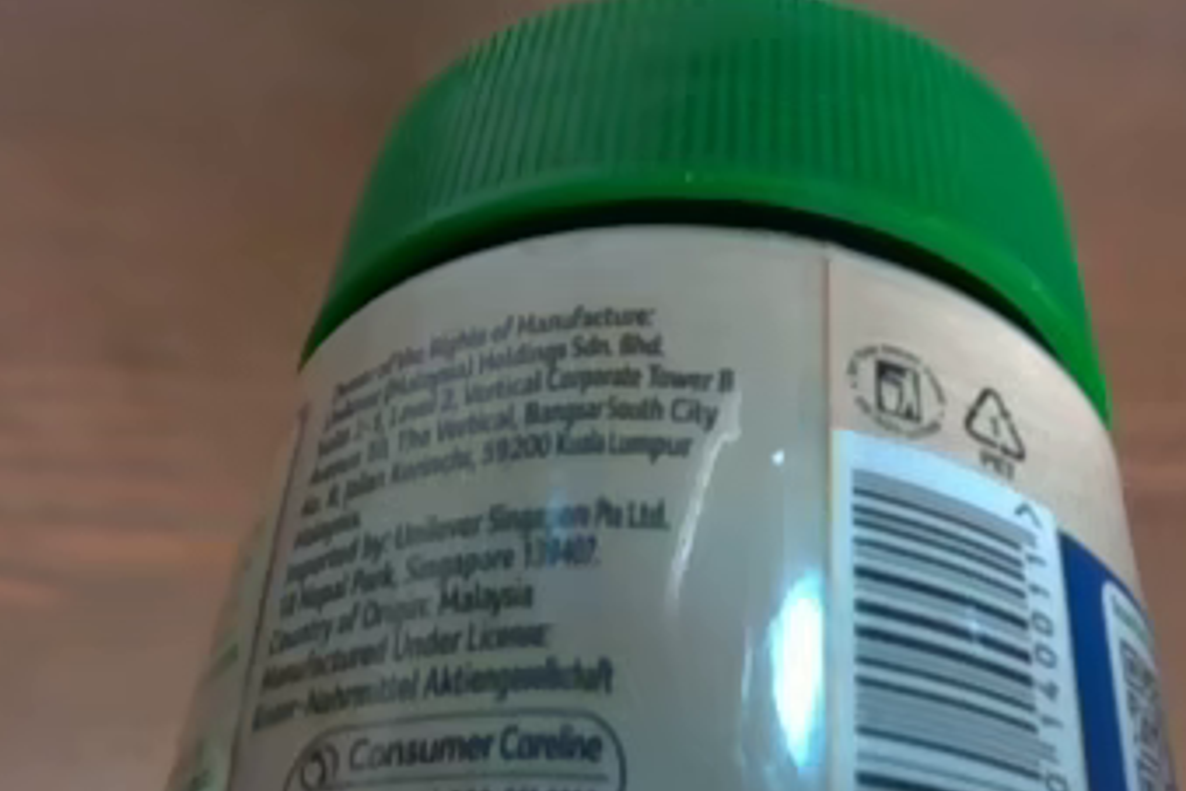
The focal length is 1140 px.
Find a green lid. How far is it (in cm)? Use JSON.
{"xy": [687, 96], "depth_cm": 7.7}
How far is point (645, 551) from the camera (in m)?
0.06
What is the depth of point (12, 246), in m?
0.33
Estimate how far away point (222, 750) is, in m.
0.07
